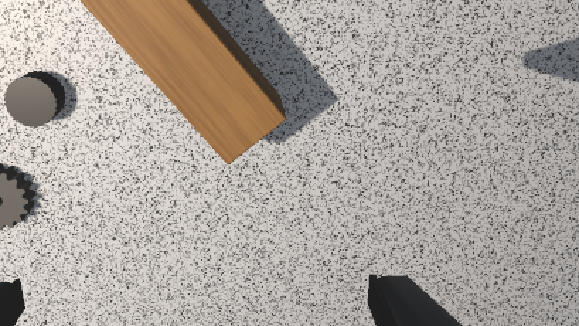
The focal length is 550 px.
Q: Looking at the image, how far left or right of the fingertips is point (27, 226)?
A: For point (27, 226): 14.5cm left.
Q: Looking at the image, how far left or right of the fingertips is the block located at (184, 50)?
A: For the block located at (184, 50): 2.2cm left.
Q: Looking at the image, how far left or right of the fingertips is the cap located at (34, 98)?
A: For the cap located at (34, 98): 12.0cm left.
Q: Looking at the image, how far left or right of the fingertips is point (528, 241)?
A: For point (528, 241): 21.3cm right.
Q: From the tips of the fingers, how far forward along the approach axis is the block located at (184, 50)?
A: 20.7cm.
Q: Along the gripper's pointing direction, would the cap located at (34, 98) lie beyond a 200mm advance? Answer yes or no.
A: Yes
